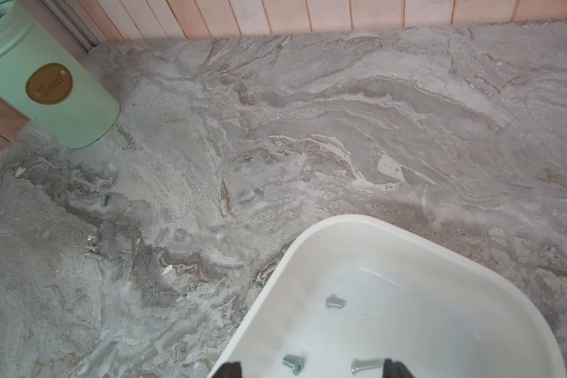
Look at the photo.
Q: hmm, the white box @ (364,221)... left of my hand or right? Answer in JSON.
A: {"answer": "right"}
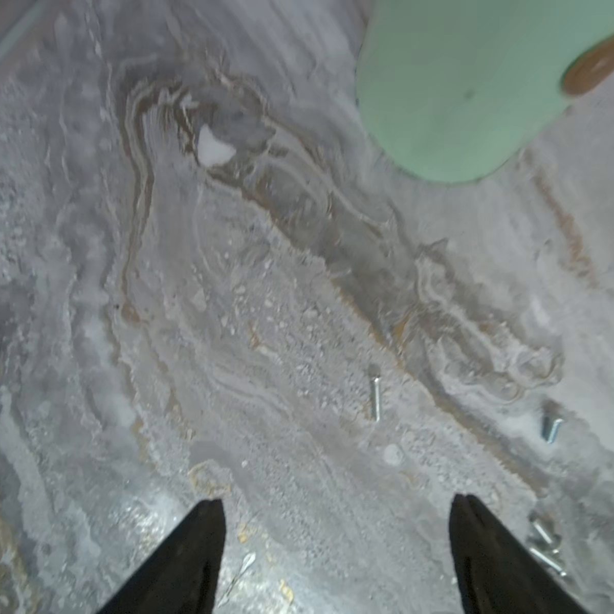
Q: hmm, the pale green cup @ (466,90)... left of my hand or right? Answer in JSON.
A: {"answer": "right"}
